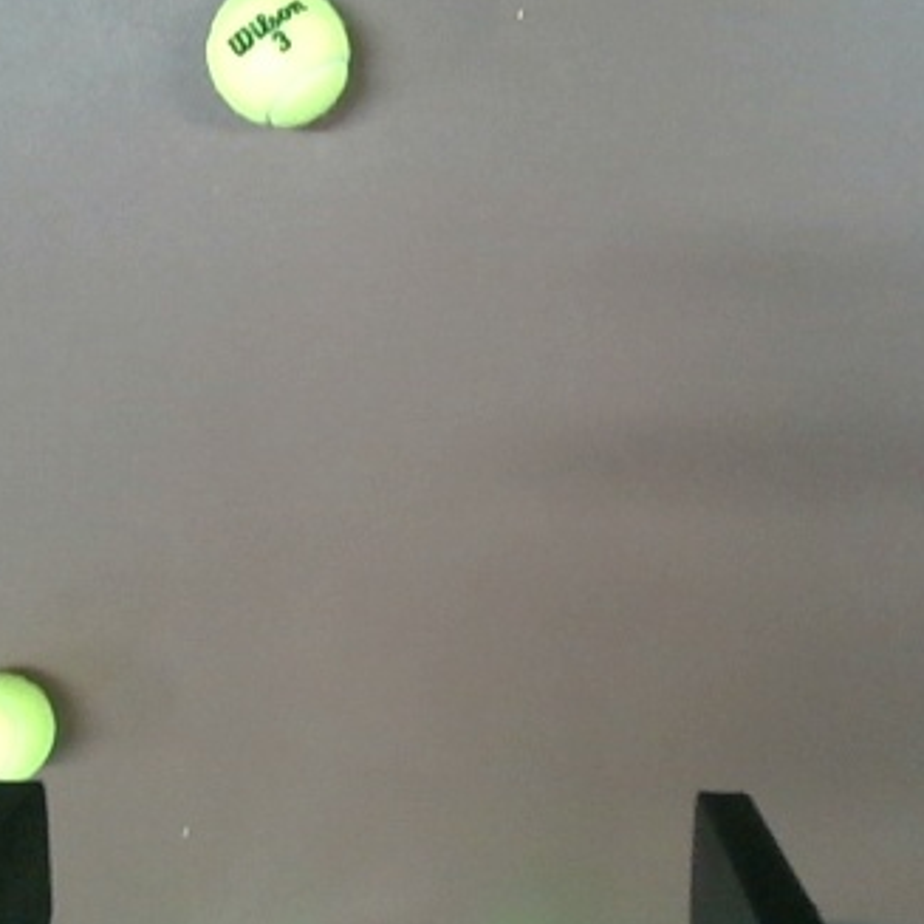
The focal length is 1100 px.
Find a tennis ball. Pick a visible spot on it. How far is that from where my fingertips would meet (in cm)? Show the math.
Where the fingertips would meet: at (372, 853), depth: about 16.4 cm
Tennis ball: at (278, 46), depth: about 50.8 cm
Forward = object depth - fingertip depth = 50.8 - 16.4 = 34.4 cm
Right of the fingertips: about -6.5 cm
Down from the fingertips: about -24.5 cm
Distance = sqrt(forward^2 + right^2 + down^2) = sqrt(34.4^2 + (-6.5)^2 + (-24.5)^2) = 42.7 cm
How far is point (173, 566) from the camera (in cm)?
64.9
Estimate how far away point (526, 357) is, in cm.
61.3
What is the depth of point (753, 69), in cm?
57.0
